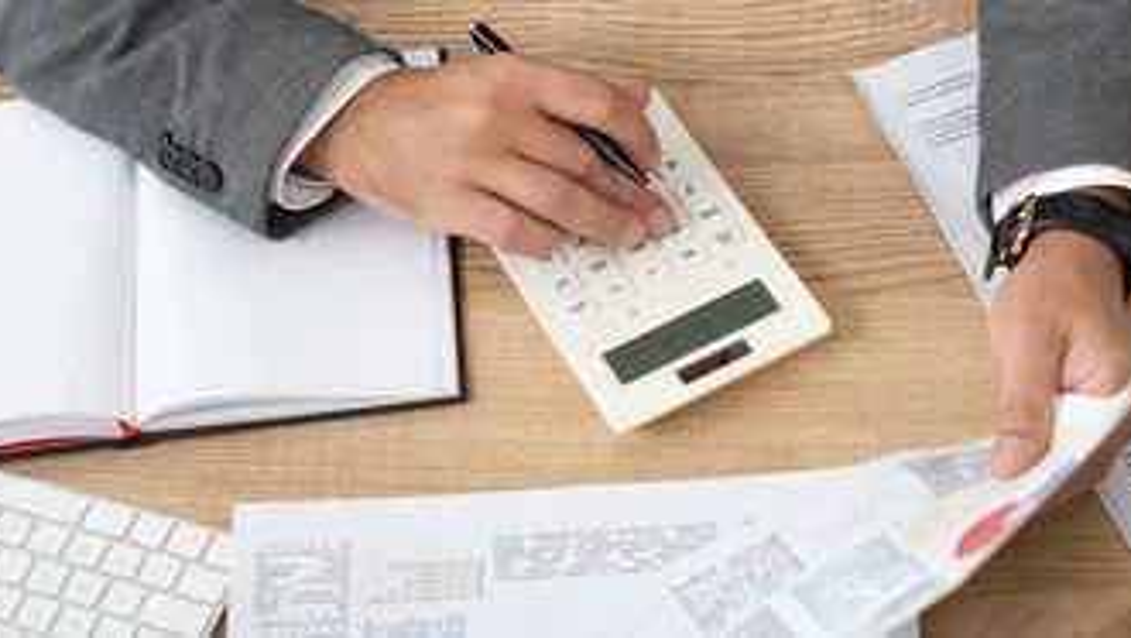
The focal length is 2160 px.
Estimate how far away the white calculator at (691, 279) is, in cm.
107.9
